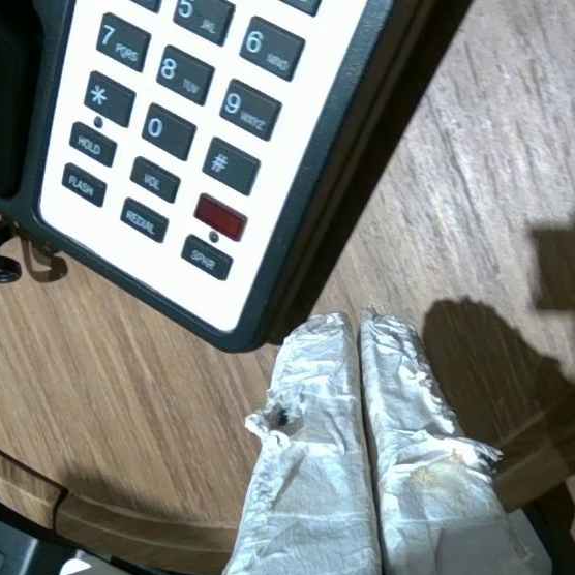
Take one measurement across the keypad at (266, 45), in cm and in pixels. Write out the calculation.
Physical size ≈ 1.4 cm
Edges: (245, 35), (298, 61)
Apparent size = sqrt((298 - 245)^2 + (61 - 35)^2) = 59 px
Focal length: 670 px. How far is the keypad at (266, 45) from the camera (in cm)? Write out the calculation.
Distance = focal length * physical size / apparent size = 670 * 1.4 / 59 = 15.9 cm
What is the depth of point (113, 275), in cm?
20.1
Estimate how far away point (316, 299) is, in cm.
21.1
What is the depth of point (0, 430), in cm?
27.3
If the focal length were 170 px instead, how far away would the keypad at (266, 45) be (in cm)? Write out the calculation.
Distance = focal length * physical size / apparent size = 170 * 1.4 / 59 = 4.0 cm
